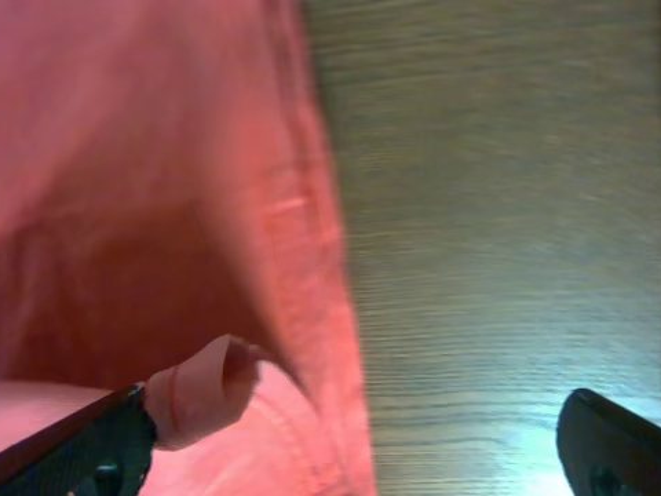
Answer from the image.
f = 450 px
Query: How far does the surface at (581, 409) lie from the point of view of this shot?
(a) 8.5 cm (b) 13.0 cm (c) 5.5 cm
Result: (a) 8.5 cm
Query: How far back from the lens is the surface at (375, 451)?
(a) 13.9 cm (b) 21.6 cm (c) 9.0 cm (d) 5.8 cm
Result: (b) 21.6 cm
Query: Who is nearer to the camera, the surface at (657, 142) or the surface at (15, 323)?
(a) the surface at (657, 142) (b) the surface at (15, 323)
Result: (a) the surface at (657, 142)
Query: Of the surface at (57, 367) and the surface at (511, 356), which lies nearer to the camera?
(a) the surface at (511, 356) (b) the surface at (57, 367)
Result: (a) the surface at (511, 356)
Query: From the surface at (15, 323), how far is the surface at (76, 183)?
(a) 5.2 cm (b) 8.1 cm
Result: (b) 8.1 cm
